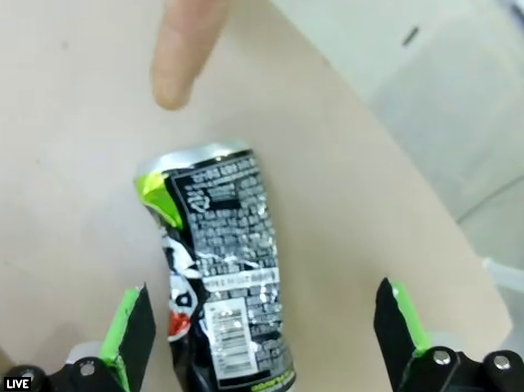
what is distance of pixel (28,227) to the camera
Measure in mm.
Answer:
185 millimeters.
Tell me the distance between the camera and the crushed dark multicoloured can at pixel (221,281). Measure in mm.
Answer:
159 millimeters.
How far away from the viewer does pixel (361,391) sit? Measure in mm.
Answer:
209 millimeters.
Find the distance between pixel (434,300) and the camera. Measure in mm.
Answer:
215 millimeters.
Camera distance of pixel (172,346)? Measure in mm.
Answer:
171 millimeters.
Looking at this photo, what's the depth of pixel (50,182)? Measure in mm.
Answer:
187 millimeters.
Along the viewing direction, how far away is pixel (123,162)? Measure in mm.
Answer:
192 millimeters.
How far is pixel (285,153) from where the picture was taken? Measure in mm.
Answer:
202 millimeters.
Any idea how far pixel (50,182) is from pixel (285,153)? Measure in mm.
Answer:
119 millimeters.
